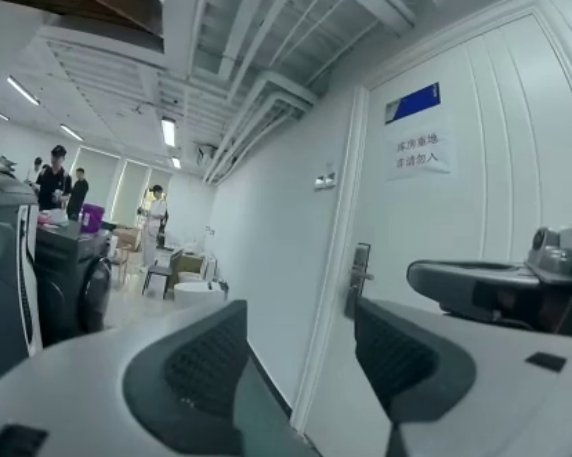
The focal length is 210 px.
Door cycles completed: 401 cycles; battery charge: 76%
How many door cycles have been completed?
401 door cycles have been completed.

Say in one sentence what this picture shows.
The picture shows a gripper's view of a closed white door beside a bright workroom where several people are standing.

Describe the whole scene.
A white door with a paper sign and a dark lock stands on the right, next to a plain pale wall. On the left, a few people stand in a bright room with cluttered furniture, under a ceiling with exposed pipes and strip lights. Parts of the gripper fill the bottom of the view.

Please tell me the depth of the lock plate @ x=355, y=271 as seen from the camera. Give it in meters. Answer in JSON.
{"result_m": 0.88}

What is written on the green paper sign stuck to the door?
The paper sign on the door is white, not green, and it has Chinese writing on it.

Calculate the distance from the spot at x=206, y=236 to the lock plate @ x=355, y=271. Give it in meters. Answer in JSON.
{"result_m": 4.56}

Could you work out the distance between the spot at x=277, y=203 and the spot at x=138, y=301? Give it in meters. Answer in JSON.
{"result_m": 2.41}

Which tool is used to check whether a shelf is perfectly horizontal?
A spirit level is used to check whether a shelf is horizontal.

